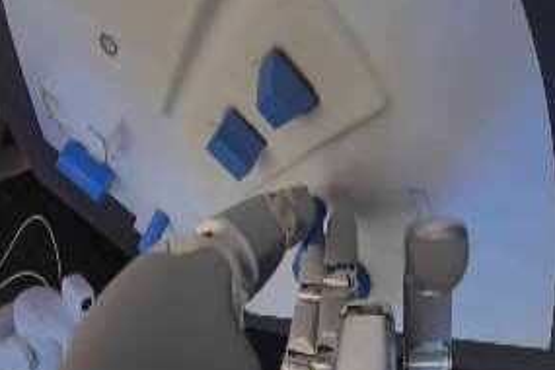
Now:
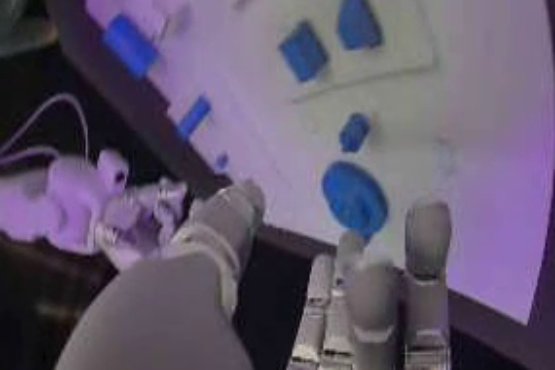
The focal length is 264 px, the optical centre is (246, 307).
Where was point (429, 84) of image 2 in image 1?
[384, 131]
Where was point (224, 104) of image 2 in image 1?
[180, 213]
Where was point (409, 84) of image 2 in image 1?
[362, 139]
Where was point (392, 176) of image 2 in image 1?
[365, 245]
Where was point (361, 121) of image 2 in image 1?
[317, 198]
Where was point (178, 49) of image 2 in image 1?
[126, 166]
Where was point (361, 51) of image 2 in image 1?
[298, 120]
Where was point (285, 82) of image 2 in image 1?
[226, 183]
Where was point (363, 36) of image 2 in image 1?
[295, 101]
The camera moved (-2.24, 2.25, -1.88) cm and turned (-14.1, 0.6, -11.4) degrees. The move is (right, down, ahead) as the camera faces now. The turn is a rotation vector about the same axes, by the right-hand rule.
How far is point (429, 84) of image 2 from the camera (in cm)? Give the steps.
Match in image 1: (384, 131)
Lens distortion: too large to triangulate
Estimated depth ≈ 9.3 cm
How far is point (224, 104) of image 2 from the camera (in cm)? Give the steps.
Match in image 1: (180, 213)
Lens distortion: too large to triangulate
Estimated depth ≈ 24.1 cm
